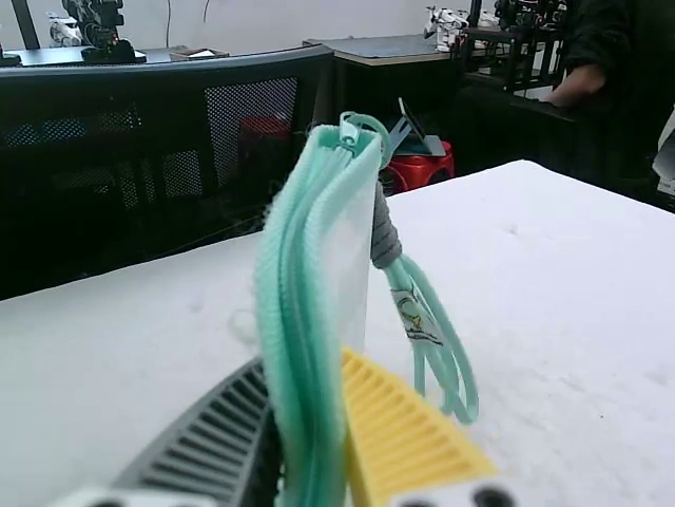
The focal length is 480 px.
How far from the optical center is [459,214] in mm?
597

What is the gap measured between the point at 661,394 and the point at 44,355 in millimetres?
467

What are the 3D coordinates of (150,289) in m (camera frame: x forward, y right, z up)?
(0.457, -0.179, -0.036)

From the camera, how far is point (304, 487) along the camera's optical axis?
0.110m

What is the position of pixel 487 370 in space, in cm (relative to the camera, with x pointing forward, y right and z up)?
(36.5, 11.5, -9.0)

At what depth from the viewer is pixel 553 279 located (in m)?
0.472

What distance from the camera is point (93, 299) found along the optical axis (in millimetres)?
443

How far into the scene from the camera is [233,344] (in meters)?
0.390

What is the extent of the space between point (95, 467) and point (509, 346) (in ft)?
1.012

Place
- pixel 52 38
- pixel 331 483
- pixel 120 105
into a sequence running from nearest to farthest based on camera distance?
1. pixel 331 483
2. pixel 120 105
3. pixel 52 38

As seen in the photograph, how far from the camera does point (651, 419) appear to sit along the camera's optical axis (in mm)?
322

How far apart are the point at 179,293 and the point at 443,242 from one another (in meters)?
0.286

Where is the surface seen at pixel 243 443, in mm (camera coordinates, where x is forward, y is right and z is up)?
(102, -20, -41)

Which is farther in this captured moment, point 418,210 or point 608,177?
point 608,177

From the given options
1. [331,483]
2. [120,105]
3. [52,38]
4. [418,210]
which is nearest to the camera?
[331,483]

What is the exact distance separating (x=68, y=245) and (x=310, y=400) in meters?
0.580

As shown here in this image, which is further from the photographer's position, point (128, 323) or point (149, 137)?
point (149, 137)

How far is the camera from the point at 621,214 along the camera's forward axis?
596 mm

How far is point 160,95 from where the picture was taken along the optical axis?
0.501 meters

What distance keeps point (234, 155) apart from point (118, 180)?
145 mm

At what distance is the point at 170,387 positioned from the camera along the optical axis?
0.352 m

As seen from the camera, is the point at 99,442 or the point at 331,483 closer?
the point at 331,483

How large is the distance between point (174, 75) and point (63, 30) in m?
1.020
